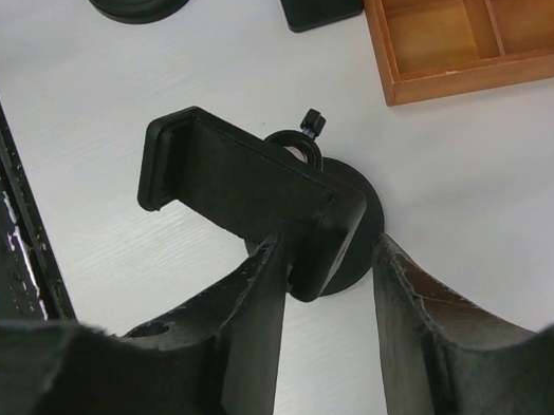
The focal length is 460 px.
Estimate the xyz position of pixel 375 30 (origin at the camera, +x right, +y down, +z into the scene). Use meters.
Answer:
(0.081, -0.146, 0.363)

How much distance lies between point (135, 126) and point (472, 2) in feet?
1.005

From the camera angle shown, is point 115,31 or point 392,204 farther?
point 115,31

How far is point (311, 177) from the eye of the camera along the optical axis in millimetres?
146

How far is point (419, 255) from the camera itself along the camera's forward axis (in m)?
0.356

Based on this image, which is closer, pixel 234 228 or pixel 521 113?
pixel 234 228

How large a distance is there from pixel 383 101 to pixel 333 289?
0.536 feet

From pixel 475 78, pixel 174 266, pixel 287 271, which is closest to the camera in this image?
pixel 287 271

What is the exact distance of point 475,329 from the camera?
7.0cm

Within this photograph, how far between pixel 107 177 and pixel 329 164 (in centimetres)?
18.9

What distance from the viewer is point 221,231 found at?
38.3 centimetres

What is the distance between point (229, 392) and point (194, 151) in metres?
0.107

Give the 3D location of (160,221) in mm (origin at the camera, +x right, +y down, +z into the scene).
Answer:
(-95, 11, 392)

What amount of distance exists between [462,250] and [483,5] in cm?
19.7

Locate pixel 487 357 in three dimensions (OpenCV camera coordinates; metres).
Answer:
(0.020, 0.014, 0.042)

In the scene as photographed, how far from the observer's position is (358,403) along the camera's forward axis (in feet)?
1.136

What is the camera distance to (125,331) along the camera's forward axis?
38.2 centimetres

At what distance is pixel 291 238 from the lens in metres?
0.152

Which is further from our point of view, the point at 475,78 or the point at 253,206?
the point at 475,78

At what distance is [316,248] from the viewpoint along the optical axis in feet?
0.483

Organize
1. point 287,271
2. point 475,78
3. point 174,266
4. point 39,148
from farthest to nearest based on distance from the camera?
1. point 39,148
2. point 174,266
3. point 475,78
4. point 287,271

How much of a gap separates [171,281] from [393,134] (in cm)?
21.8

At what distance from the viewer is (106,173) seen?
0.406 m
